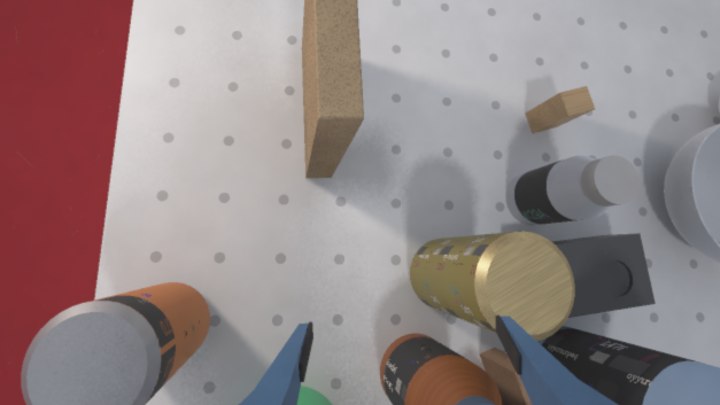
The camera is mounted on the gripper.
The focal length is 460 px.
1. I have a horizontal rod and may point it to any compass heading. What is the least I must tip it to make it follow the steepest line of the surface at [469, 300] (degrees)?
90
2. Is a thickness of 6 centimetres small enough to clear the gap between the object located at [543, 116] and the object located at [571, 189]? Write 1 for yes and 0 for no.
0
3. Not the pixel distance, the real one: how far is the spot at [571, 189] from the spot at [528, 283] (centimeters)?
10
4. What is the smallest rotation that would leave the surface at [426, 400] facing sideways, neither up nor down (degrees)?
28
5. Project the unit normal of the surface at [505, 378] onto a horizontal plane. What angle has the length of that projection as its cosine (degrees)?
0
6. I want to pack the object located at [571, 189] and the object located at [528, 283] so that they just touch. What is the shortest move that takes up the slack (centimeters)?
5
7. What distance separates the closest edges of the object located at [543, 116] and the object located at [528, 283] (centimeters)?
11
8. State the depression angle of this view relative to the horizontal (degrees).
80
